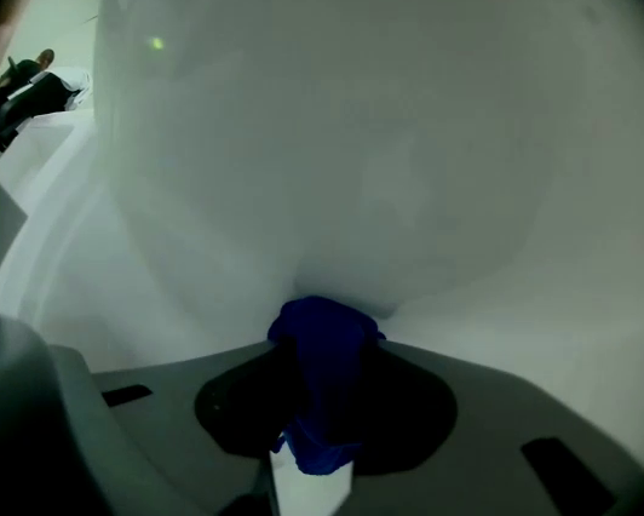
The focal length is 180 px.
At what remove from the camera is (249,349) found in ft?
0.284

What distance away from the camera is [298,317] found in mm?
103

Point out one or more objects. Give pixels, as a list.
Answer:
- dark blue cloth (325, 400)

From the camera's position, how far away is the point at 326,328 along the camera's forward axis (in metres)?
0.098

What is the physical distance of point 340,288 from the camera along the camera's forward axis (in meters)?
0.103

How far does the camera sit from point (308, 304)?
106 millimetres
